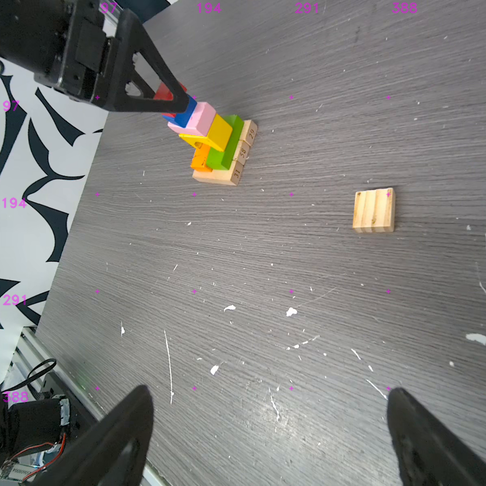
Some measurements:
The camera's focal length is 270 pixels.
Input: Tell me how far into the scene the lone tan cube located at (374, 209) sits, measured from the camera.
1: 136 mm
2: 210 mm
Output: 2
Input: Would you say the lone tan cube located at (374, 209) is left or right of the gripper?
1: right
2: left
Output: 1
